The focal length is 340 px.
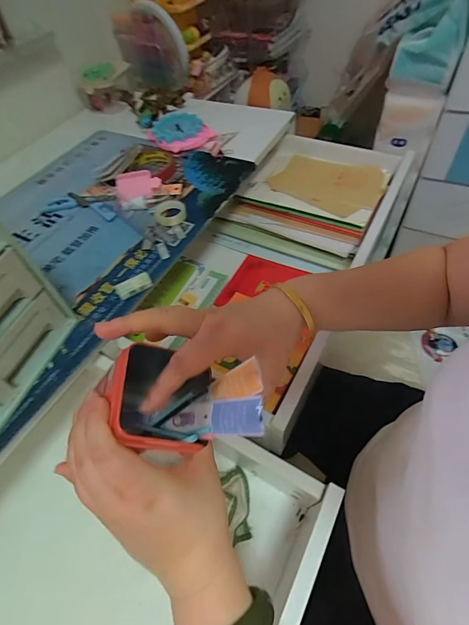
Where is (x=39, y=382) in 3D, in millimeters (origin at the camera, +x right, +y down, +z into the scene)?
(-217, 78, 374)

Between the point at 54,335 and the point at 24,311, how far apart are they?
55 mm

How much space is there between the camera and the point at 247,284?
59.7cm

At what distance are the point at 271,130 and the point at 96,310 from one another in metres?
0.58

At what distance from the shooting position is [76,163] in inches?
25.62

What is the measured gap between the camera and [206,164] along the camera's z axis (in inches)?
23.76

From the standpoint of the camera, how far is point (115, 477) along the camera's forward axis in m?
0.20

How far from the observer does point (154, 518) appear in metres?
0.21

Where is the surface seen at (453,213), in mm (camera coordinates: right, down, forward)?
(589, -267, 903)

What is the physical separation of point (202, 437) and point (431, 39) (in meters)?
0.90

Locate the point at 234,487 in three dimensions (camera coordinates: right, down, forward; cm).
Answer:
(0.0, 20.6, 39.6)

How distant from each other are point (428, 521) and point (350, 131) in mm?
1110

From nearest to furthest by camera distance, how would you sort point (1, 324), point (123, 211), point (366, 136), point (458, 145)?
1. point (1, 324)
2. point (123, 211)
3. point (458, 145)
4. point (366, 136)

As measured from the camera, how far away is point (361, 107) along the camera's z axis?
99.1 centimetres

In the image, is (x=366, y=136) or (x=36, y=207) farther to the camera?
(x=366, y=136)

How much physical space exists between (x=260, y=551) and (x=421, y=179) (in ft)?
3.03

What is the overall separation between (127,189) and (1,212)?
219mm

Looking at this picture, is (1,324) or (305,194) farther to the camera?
(305,194)

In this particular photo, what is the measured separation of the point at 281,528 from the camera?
1.298 feet

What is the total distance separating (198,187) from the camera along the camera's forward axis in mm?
575

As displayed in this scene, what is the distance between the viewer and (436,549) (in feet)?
0.64

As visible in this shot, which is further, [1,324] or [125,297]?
[125,297]

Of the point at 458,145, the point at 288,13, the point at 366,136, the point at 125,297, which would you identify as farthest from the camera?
the point at 366,136
